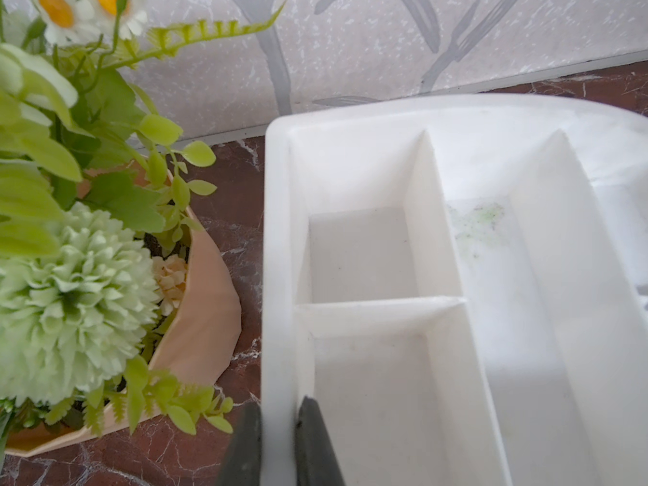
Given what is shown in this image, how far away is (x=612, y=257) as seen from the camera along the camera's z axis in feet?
0.427

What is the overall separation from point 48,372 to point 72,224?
4.4 centimetres

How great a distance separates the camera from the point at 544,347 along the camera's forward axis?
5.99 inches

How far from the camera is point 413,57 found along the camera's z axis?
0.443m

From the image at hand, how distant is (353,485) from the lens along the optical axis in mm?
131

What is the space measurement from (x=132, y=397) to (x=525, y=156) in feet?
0.657

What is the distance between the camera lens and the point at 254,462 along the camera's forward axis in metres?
0.071

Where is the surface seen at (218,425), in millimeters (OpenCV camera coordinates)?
(-51, 82, 153)

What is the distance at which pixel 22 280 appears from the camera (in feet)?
0.282

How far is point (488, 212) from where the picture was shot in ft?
0.565

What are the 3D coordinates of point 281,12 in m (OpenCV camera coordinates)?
(-0.050, -0.247, 0.362)

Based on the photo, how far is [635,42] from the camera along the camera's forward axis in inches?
18.91

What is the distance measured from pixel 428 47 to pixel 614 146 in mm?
345

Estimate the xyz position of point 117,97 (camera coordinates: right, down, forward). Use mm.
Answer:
(-97, -64, 139)

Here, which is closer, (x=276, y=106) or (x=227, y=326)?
(x=227, y=326)

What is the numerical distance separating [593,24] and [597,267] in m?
0.470

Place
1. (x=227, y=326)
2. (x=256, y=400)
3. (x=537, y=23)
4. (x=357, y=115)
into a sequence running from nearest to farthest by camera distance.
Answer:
(x=357, y=115) → (x=227, y=326) → (x=256, y=400) → (x=537, y=23)

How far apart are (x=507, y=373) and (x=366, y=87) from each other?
413 millimetres

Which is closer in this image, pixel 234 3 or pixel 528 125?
pixel 528 125

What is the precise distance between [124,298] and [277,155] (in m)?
0.072

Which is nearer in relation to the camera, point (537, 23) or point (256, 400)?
point (256, 400)

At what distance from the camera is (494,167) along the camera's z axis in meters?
0.156

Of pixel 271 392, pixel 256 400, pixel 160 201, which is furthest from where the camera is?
pixel 256 400
